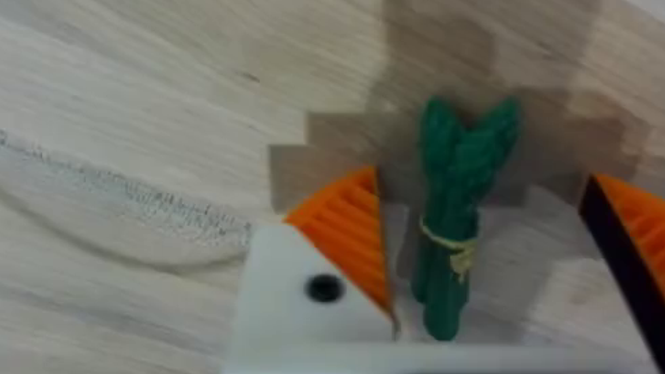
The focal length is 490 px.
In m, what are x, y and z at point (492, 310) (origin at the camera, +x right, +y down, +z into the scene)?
(0.077, 0.059, 0.235)

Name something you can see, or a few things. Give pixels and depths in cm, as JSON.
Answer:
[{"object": "desk", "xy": [98, 85], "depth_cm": 18.2}, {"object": "vegetable", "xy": [457, 234], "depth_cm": 18.3}]

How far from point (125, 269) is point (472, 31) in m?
0.180

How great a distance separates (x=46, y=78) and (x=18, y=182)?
0.052 metres

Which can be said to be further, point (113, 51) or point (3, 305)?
point (3, 305)

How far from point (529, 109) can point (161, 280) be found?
6.95 inches

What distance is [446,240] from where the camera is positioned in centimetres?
18.5

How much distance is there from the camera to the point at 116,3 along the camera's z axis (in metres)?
0.166

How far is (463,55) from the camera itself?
0.549ft

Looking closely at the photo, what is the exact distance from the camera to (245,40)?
16.9 cm

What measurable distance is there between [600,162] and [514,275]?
2.53 inches

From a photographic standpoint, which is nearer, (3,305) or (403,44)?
(403,44)

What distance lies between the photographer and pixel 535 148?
185 millimetres

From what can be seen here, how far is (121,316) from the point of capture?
250 mm

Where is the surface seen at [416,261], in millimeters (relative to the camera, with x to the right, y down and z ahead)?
(36, 31, 207)

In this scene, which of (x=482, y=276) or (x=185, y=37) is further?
(x=482, y=276)

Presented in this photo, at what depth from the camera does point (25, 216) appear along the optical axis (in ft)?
0.714

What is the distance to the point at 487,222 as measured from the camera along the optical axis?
0.206m
